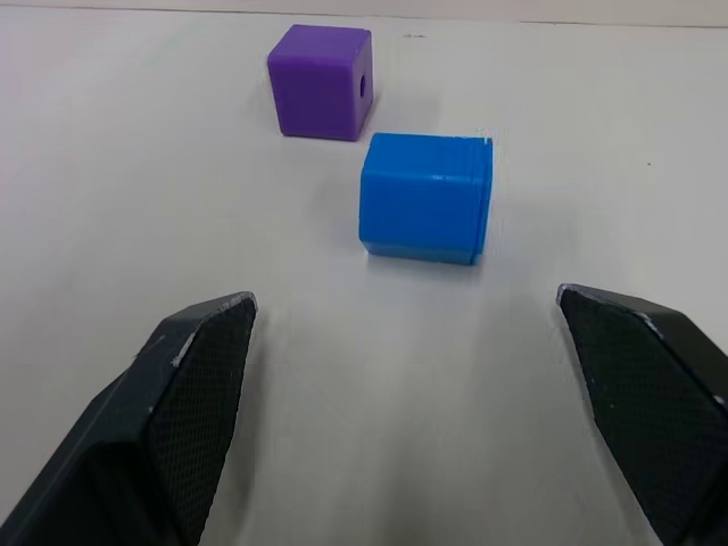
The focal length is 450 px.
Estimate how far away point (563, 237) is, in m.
0.124
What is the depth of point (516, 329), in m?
0.107
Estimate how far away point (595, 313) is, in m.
0.085
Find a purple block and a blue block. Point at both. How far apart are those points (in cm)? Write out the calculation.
Purple block: pixel (321, 80), depth ≈ 14.5 cm
Blue block: pixel (427, 209), depth ≈ 10.5 cm
Difference in the image plane ≈ 5.6 cm
Depth difference = 14.5 - 10.5 = 4.0 cm
Distance = √(difference in the image plane² + depth difference²) = √(5.6² + 4.0²) = 6.9 cm
